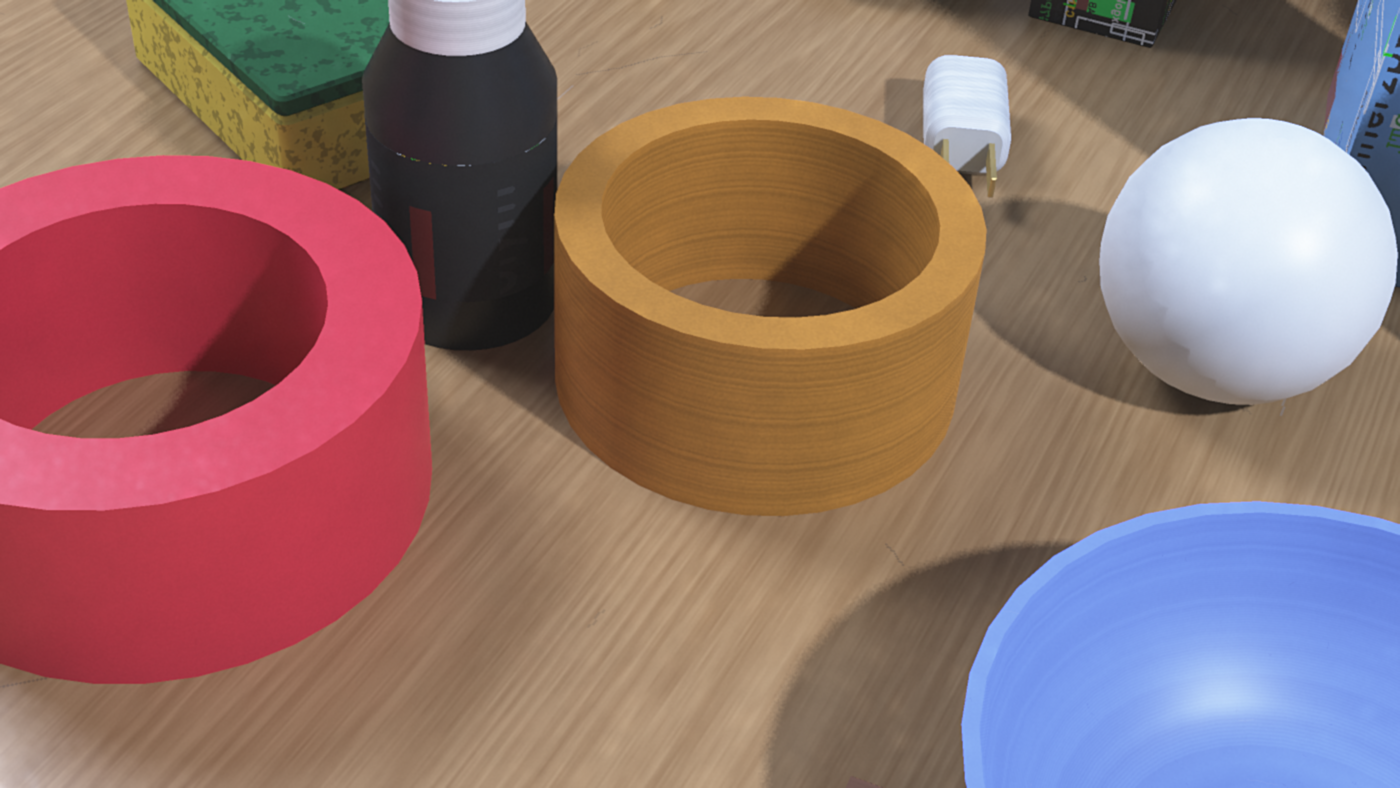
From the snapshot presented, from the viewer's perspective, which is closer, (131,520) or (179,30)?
(131,520)

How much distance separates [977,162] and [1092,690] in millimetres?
197

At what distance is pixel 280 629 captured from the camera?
356mm

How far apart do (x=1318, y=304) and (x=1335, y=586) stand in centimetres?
7.0

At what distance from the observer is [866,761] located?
0.346m

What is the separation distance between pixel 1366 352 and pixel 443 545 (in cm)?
23.7

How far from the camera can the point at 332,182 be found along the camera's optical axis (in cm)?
47.5

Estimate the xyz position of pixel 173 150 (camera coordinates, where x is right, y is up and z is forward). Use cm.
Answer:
(-14.4, 6.7, 49.1)

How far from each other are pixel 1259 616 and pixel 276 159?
0.883 ft

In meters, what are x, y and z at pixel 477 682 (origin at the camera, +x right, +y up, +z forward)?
(-0.044, -0.057, 0.356)

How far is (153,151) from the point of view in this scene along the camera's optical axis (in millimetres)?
490

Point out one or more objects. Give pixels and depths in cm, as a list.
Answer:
- ball [1248, 261]: 38.8 cm

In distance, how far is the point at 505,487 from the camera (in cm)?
39.8

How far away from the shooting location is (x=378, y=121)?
1.310 ft

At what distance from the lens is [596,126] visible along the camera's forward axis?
1.676ft

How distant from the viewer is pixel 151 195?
0.393 meters

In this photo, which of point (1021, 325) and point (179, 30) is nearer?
point (1021, 325)

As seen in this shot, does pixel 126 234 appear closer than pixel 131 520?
No
